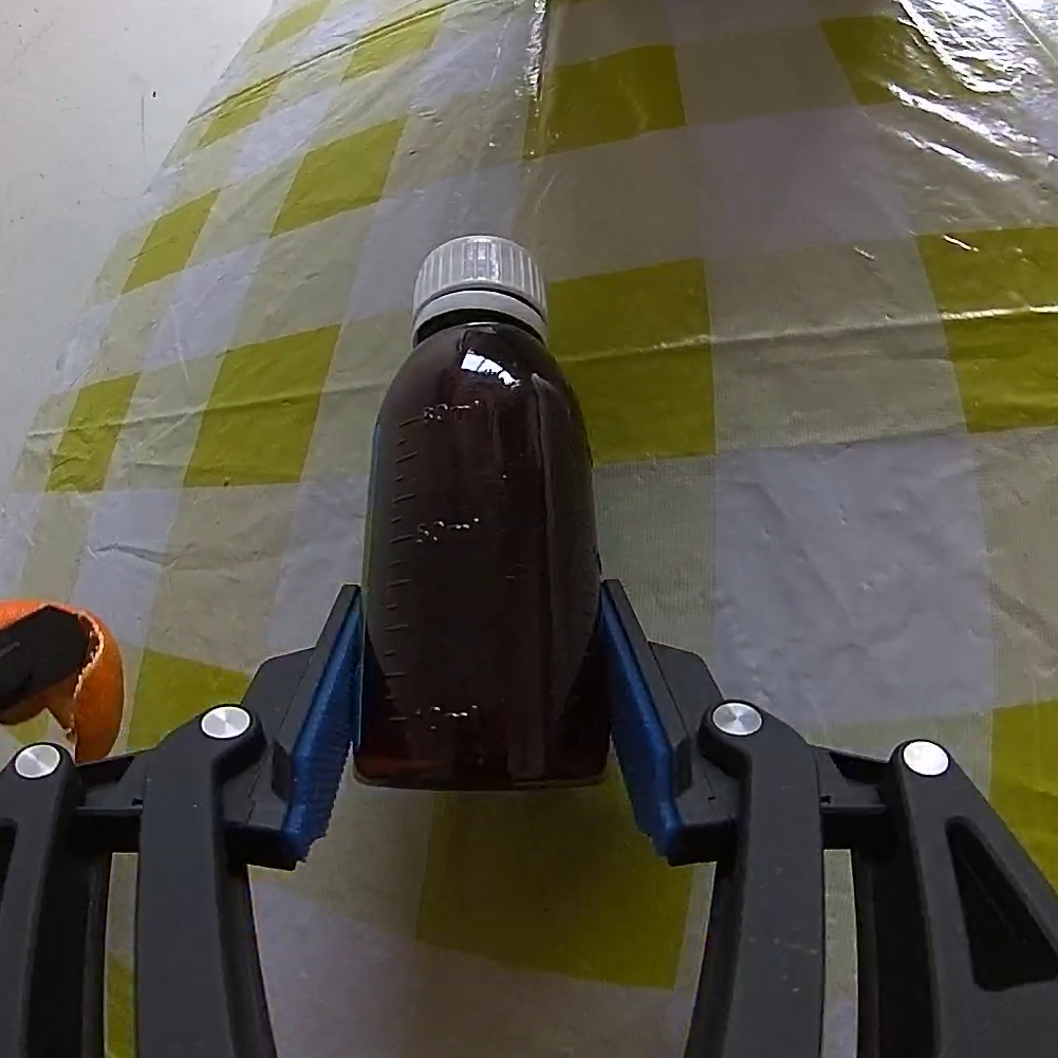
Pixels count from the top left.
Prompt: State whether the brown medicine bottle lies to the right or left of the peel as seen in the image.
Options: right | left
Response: right

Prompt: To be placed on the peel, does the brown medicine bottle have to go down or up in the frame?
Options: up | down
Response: down

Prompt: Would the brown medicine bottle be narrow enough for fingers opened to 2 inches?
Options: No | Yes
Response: Yes

